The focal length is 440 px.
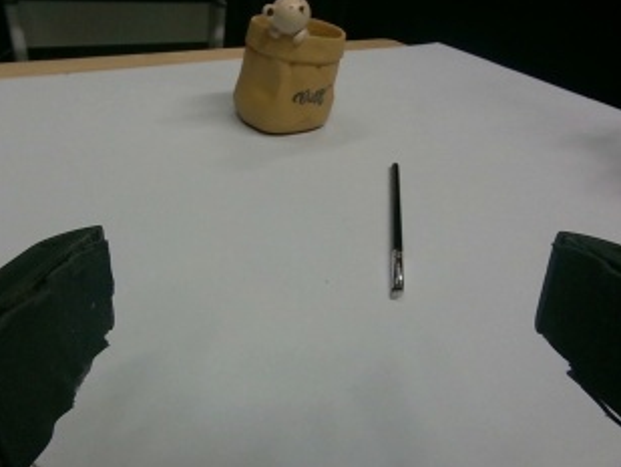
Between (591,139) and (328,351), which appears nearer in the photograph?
(328,351)

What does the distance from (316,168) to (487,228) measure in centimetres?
12.5

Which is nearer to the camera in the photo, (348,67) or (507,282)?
(507,282)

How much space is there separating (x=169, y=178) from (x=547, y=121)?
1.451 feet

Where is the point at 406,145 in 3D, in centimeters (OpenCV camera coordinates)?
(8.3, -7.6, 38.4)

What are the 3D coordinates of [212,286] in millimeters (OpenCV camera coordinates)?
(-48, 26, 208)

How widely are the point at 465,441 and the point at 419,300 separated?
74 millimetres

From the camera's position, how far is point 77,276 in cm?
7.3

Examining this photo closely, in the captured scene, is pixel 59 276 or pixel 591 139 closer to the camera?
pixel 59 276

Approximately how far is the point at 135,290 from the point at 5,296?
5.61 inches

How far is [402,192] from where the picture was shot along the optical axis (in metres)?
0.318

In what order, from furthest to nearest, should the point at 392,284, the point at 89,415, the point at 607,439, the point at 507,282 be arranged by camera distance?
1. the point at 507,282
2. the point at 392,284
3. the point at 607,439
4. the point at 89,415

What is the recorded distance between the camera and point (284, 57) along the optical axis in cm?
32.0

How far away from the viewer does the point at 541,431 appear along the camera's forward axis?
0.600 feet

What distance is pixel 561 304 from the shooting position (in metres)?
0.086

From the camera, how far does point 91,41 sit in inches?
60.53

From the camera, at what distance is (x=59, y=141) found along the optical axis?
0.281m

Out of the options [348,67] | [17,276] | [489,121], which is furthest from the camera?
[348,67]

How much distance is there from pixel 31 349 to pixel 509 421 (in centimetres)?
18.2

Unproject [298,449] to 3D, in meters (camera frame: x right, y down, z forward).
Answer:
(-0.004, 0.077, 0.155)

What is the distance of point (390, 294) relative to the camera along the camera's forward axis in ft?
0.752

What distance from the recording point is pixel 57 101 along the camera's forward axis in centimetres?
32.7

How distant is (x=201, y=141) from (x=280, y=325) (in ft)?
0.582
